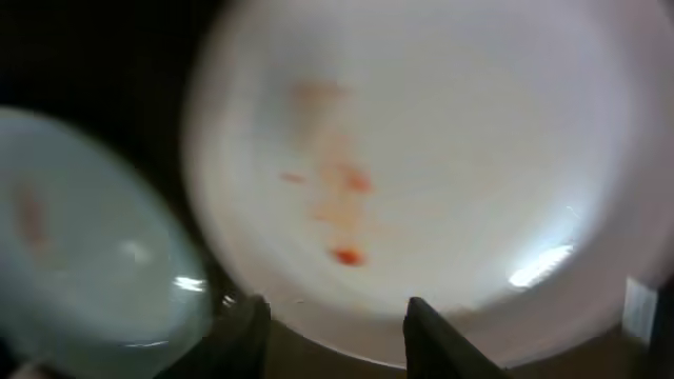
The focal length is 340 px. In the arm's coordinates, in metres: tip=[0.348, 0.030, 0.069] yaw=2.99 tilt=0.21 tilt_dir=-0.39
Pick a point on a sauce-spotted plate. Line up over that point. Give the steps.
Sauce-spotted plate: at (421, 158)
Spot straight below the gripper: (368, 202)
Offset right in the image ≈ 0.024 m
Offset up in the image ≈ 0.024 m
Image right, in the arm's axes = (cos(yaw), sin(yaw)) = (cos(2.99), sin(2.99)) = (-0.989, 0.151)
Image up, in the arm's axes = (-sin(yaw), cos(yaw)) = (-0.151, -0.989)
Move = offset right · image right + offset up · image up = 0.024 · (-0.989, 0.151) + 0.024 · (-0.151, -0.989) = (-0.027, -0.020) m
Target = tip + move = (0.348, 0.030) + (-0.027, -0.020) = (0.321, 0.010) m
Length of the move = √((-0.027)² + (-0.020)²) = 0.034 m
Lined up already (within 0.02 m)? 0.034 ≥ 0.02, so no
